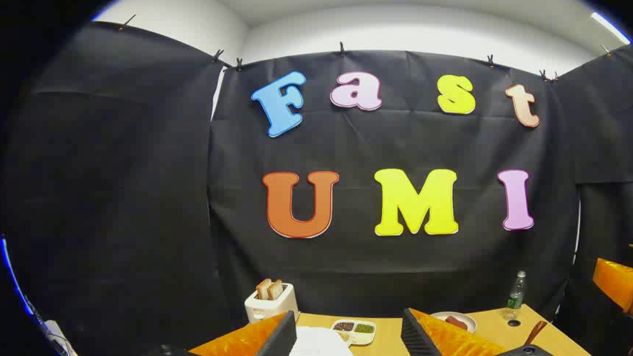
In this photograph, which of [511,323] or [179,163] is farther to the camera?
[179,163]

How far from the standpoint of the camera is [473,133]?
770mm

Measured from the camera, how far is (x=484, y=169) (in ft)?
2.419

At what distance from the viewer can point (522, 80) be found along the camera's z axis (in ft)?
2.388

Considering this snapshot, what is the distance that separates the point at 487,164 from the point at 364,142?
50.2 cm

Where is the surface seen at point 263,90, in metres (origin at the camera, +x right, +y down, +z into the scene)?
(-0.253, -0.460, 0.991)

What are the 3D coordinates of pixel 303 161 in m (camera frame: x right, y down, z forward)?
(-0.053, -0.072, 0.915)

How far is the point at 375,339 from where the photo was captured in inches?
20.32

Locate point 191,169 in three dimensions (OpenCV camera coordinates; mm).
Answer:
(-507, -55, 851)

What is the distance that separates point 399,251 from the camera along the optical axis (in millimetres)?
778

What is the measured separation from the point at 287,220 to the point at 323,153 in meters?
0.324

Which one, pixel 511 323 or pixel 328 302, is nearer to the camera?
pixel 511 323

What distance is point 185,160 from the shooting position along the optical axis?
831 mm

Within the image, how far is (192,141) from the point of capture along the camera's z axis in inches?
34.08

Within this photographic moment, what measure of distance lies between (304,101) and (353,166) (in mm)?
390

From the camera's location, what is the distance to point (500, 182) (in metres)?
0.713

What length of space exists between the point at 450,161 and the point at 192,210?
3.374 ft

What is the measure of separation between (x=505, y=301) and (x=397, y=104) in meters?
1.044

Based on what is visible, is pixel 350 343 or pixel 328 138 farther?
pixel 328 138

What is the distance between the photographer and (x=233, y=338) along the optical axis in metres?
0.086

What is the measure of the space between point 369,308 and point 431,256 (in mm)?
335
